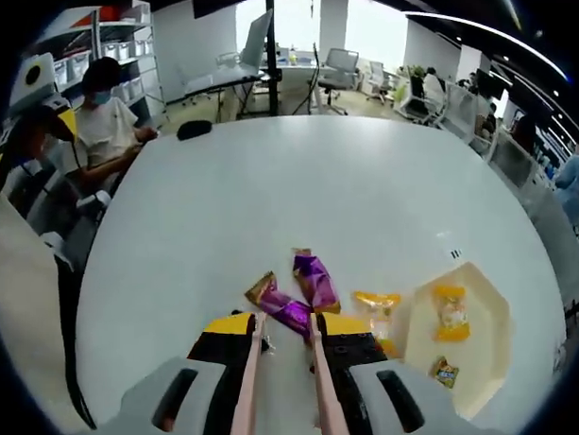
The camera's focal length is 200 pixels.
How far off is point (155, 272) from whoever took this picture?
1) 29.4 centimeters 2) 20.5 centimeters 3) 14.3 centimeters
2) 20.5 centimeters
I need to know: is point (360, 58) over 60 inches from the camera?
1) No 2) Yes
2) Yes
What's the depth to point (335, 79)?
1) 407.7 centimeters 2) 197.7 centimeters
2) 197.7 centimeters
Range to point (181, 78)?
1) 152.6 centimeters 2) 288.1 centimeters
2) 288.1 centimeters
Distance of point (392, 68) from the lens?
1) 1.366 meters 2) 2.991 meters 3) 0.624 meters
2) 2.991 meters
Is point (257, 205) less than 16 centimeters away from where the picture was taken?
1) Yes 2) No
2) No
